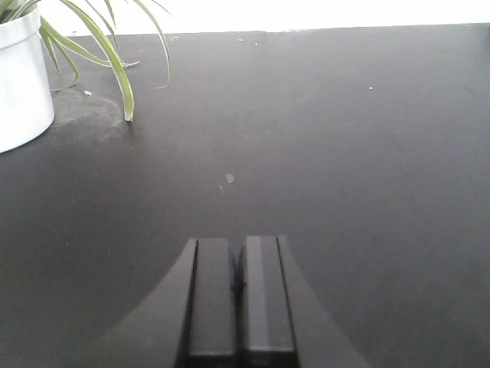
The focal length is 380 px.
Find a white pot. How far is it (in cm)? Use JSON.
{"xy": [26, 103], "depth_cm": 40.8}
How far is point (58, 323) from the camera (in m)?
0.246
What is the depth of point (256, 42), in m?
0.685
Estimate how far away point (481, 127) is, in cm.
42.9
